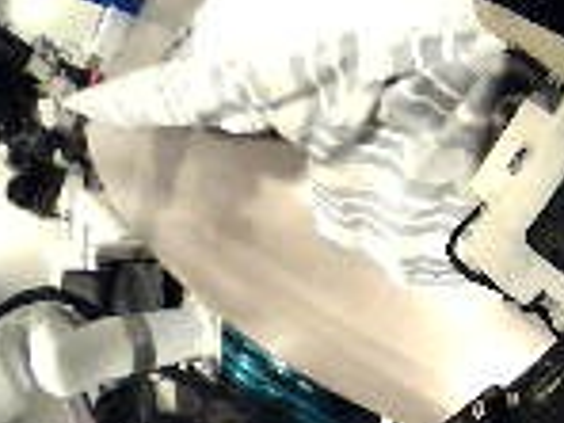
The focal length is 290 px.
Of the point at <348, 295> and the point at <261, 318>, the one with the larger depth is the point at <261, 318>.
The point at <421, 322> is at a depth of 196 mm.
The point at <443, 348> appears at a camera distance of 180 mm.
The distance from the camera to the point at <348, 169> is 226 mm.
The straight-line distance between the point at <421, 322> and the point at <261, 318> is 187 mm.
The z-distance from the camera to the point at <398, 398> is 204 mm.
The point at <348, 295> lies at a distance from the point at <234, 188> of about 198 mm.
